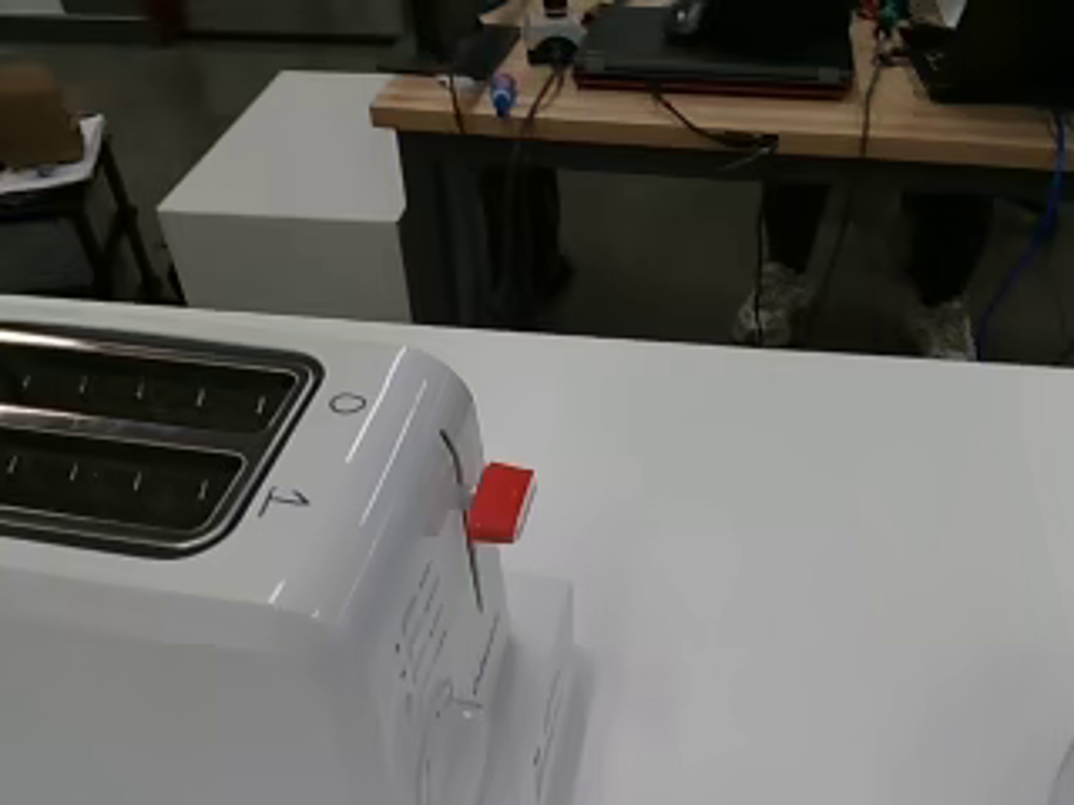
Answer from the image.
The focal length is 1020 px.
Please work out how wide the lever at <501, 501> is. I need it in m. Close to 0.023 metres.
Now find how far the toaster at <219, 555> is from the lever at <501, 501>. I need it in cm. Estimated: 11.4 centimetres.
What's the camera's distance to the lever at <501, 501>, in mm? Looks like 393 millimetres.
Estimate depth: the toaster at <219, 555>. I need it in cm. 31.7 centimetres from the camera.
